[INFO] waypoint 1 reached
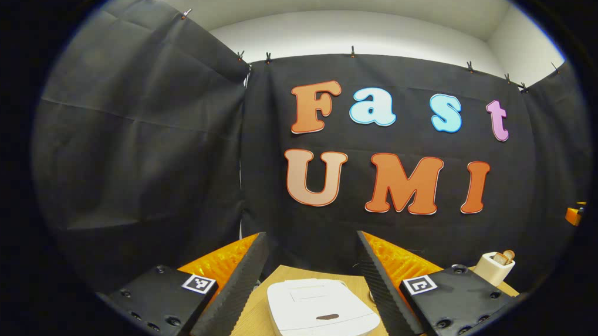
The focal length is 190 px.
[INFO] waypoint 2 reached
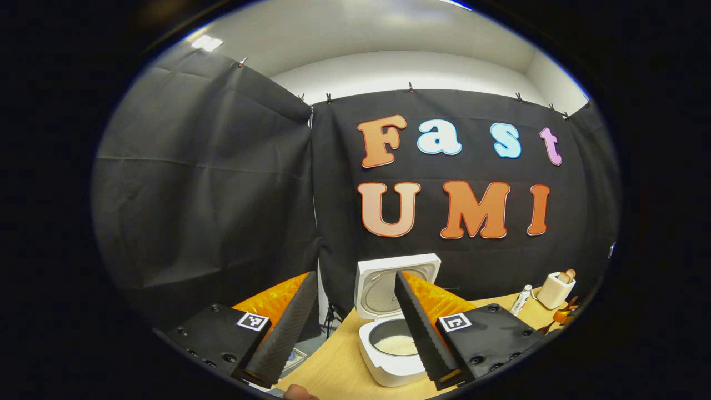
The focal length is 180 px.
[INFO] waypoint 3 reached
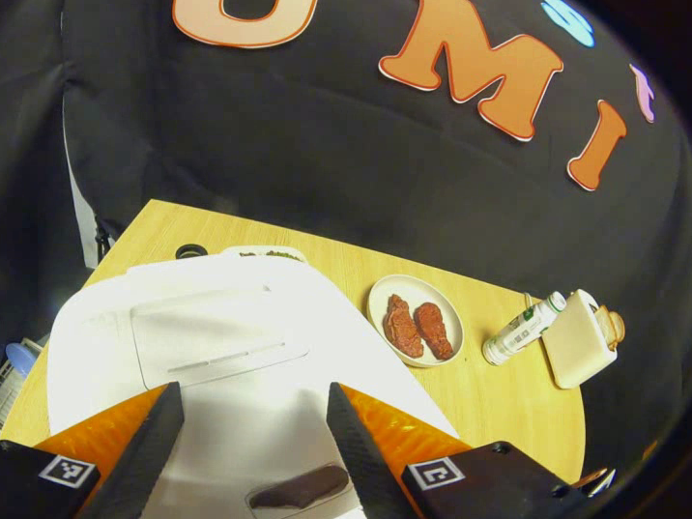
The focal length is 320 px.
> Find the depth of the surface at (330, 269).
0.60 m from the camera.
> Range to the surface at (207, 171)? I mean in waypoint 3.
I'd say 0.54 m.
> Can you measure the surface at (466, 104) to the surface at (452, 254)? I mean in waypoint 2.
I'd say 0.85 m.
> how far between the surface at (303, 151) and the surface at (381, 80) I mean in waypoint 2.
~0.69 m
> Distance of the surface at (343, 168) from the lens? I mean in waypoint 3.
I'd estimate 0.55 m.
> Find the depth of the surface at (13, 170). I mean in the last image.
It's about 0.33 m away.
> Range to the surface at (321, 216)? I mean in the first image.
0.79 m from the camera.
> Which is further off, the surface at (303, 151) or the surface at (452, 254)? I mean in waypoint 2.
I think the surface at (303, 151).
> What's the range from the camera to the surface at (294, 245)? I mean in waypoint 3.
Around 0.61 m.
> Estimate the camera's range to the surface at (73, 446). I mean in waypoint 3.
Roughly 0.06 m.
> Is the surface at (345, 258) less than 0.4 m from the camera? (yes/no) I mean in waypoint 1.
No
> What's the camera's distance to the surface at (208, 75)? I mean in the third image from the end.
It's 0.71 m away.
